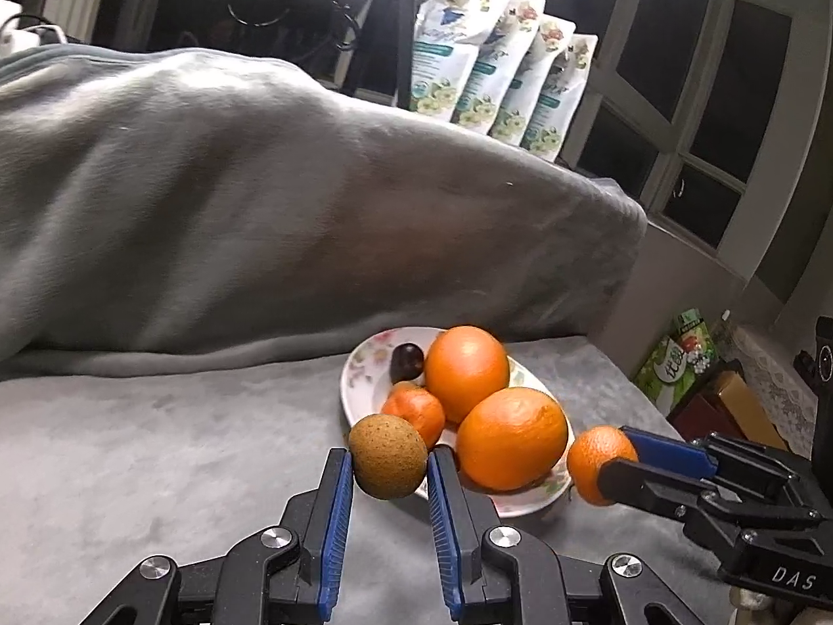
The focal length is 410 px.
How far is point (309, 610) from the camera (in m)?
0.07
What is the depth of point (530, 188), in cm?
31.6
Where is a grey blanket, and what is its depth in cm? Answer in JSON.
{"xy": [119, 215], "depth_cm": 18.2}
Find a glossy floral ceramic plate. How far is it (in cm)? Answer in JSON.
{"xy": [366, 372], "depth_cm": 28.9}
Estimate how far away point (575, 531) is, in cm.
24.4
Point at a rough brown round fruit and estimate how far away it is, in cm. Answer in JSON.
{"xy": [389, 452], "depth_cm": 11.7}
